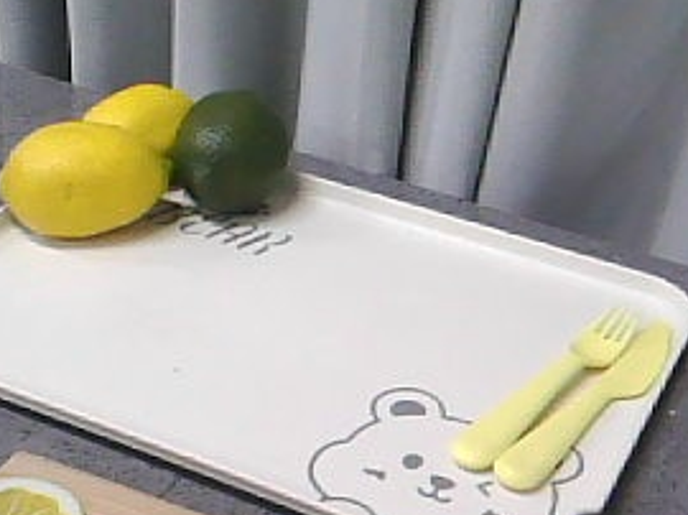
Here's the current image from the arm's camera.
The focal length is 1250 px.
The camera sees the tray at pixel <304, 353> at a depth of 62.5cm.
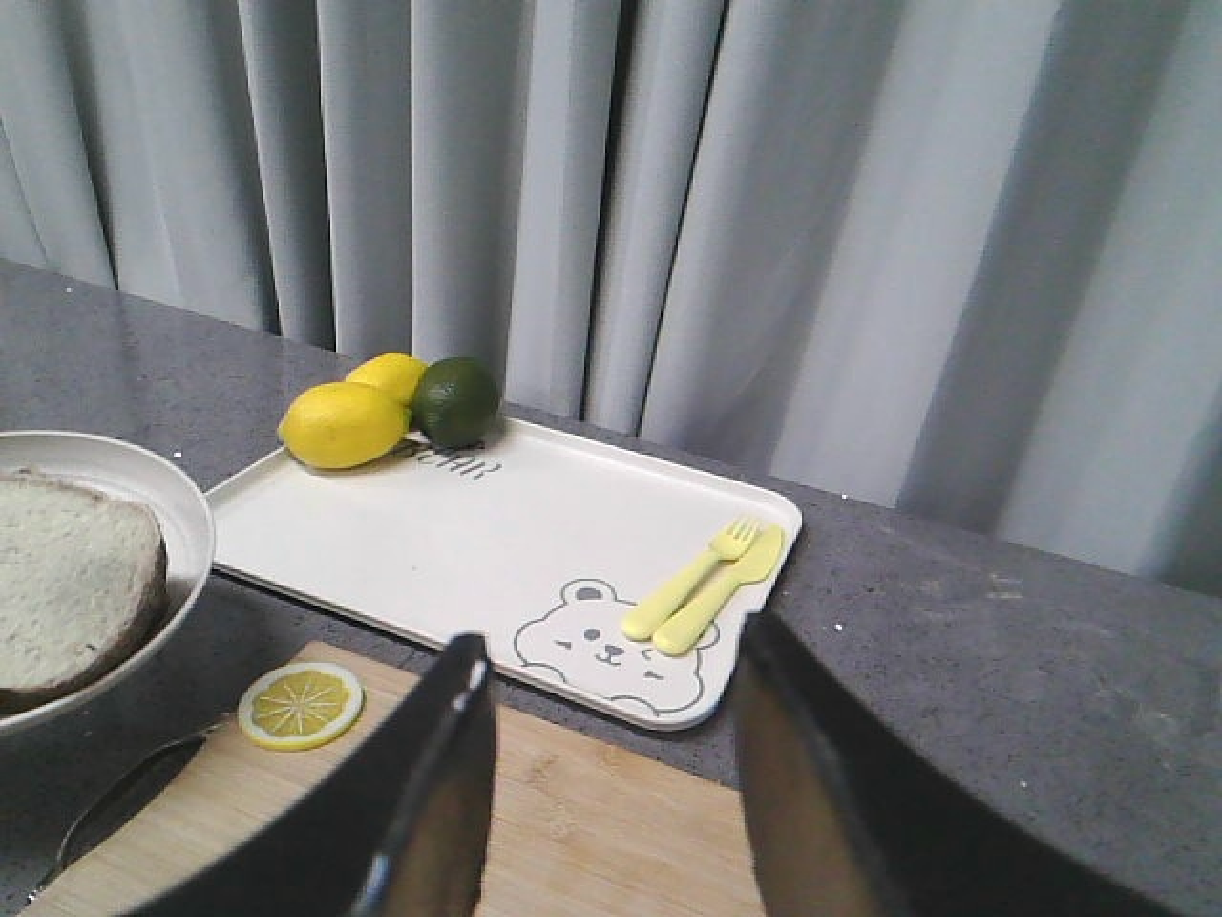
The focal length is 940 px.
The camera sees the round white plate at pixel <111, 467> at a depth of 50.5cm.
